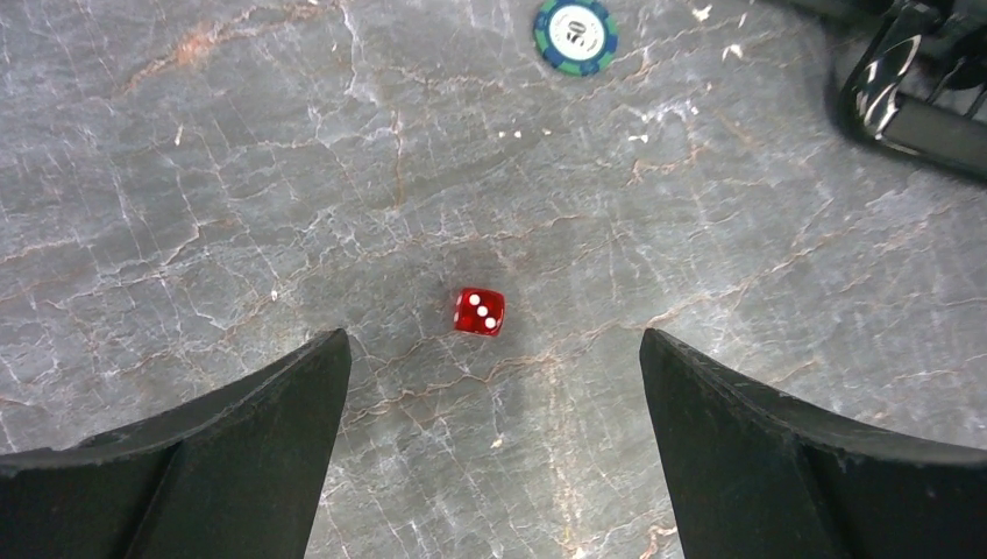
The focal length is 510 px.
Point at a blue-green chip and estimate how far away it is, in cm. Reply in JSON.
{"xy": [587, 51], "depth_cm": 23.1}
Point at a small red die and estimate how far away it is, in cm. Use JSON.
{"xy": [481, 305], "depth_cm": 19.4}
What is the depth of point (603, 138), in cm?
23.1
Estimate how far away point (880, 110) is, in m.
0.237
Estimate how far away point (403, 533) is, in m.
0.196
